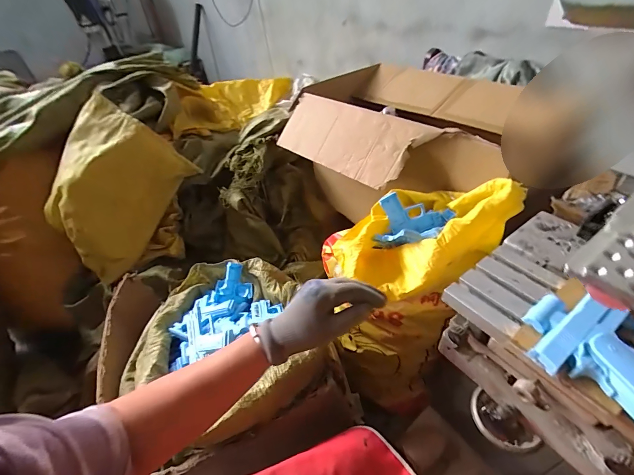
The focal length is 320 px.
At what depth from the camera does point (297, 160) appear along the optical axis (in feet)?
3.992

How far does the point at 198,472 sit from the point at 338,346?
501mm

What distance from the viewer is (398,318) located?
756mm

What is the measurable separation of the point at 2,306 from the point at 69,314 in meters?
0.200

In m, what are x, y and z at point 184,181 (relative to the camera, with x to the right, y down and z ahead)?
(-0.491, -0.207, 1.185)

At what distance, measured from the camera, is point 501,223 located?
62.1 centimetres

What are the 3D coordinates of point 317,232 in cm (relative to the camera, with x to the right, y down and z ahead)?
(0.3, -2.1, 128.1)

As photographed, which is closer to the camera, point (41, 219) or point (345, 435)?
point (345, 435)

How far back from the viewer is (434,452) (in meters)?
0.908

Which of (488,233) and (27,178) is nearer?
(488,233)

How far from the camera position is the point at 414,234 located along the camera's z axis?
65.8 centimetres

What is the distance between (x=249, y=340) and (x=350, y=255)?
339mm

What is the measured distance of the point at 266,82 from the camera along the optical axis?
5.804ft

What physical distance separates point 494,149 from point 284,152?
70.5 cm

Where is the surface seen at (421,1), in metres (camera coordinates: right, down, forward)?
(0.364, -0.820, 1.111)

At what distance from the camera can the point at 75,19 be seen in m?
2.039

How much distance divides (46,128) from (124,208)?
353 millimetres

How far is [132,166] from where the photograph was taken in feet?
3.622

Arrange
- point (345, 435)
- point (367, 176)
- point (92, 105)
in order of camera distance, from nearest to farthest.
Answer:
1. point (345, 435)
2. point (367, 176)
3. point (92, 105)

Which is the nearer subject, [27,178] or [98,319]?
[27,178]

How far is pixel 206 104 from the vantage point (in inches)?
57.22

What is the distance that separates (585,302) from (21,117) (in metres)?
1.567

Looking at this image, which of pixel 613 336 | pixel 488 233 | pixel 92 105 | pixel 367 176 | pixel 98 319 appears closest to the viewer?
pixel 613 336
